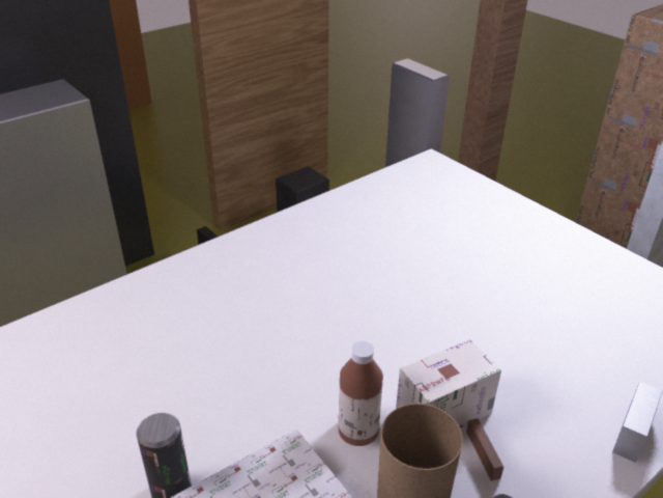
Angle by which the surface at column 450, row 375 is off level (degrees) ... 0
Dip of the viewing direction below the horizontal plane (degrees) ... 36
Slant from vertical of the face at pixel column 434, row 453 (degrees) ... 1
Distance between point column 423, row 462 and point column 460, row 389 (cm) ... 11.2
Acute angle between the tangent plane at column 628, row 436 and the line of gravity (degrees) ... 0
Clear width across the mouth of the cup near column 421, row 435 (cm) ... 9.7
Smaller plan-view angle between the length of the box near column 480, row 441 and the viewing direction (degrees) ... 14
